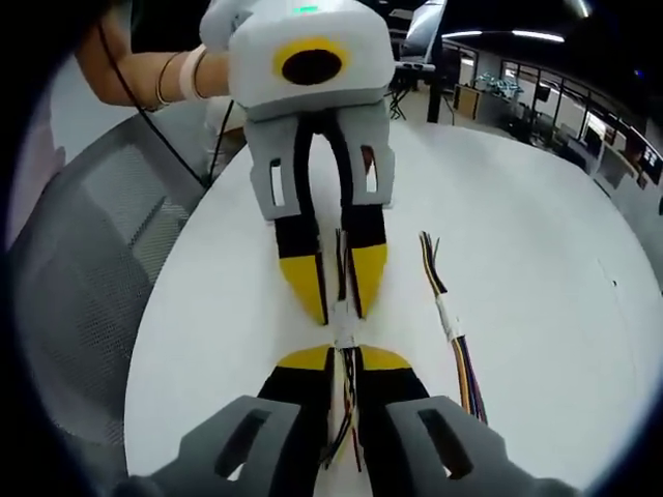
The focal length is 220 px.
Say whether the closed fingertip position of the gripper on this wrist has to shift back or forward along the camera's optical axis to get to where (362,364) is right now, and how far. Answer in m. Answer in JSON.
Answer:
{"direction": "back", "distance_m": 0.040}

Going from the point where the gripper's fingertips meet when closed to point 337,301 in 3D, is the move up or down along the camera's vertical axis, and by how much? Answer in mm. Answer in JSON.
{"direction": "up", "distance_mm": 21}

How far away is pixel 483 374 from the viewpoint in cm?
10.1

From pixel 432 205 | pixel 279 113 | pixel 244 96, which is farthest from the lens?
pixel 432 205

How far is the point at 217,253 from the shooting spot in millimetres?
183

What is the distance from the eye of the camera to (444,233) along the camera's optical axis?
0.18 m

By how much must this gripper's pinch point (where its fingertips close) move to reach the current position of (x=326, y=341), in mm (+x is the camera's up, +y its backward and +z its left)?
(0, 0, 19)

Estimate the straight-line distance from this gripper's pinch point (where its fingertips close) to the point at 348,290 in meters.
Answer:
0.04

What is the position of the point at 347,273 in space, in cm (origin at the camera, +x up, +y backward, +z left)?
(-1.6, -16.0, -0.6)

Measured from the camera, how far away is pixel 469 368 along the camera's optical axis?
0.339 feet

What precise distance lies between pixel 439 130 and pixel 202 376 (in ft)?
1.82

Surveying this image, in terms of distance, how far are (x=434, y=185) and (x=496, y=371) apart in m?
0.21

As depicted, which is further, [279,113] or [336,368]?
[336,368]

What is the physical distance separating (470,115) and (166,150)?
15.685 feet

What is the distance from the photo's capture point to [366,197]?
0.379 feet

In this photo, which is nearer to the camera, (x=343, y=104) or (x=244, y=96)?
(x=244, y=96)

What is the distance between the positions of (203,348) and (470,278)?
0.21 meters

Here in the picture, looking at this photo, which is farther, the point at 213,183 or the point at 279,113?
the point at 213,183

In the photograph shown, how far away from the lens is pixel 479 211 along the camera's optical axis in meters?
0.20

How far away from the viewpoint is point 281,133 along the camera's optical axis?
0.11 meters

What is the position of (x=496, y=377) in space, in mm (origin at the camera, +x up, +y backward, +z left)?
(-83, -97, -104)

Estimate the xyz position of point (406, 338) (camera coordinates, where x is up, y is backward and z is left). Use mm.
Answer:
(-54, -126, -43)

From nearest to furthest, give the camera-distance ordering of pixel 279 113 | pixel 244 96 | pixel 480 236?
pixel 244 96 < pixel 279 113 < pixel 480 236

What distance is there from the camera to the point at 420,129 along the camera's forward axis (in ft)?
1.28

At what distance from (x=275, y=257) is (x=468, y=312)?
0.513 feet

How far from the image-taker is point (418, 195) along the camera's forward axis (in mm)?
225

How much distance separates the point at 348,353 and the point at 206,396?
0.328 feet
